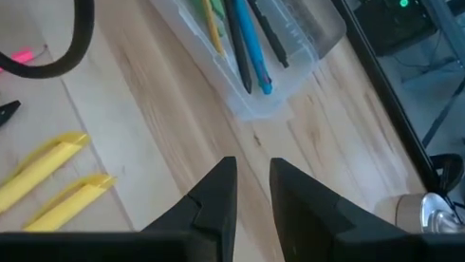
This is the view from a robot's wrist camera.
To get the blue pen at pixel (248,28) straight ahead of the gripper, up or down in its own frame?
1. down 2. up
2. up

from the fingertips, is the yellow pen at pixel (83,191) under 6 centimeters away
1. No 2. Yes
1. No

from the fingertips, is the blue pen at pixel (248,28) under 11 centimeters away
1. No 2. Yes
1. No

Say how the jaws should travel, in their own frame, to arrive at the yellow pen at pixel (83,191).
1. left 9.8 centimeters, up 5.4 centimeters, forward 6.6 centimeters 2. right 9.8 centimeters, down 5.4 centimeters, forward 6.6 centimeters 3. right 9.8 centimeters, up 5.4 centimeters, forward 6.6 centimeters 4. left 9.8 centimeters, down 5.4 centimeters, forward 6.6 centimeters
4. left 9.8 centimeters, down 5.4 centimeters, forward 6.6 centimeters

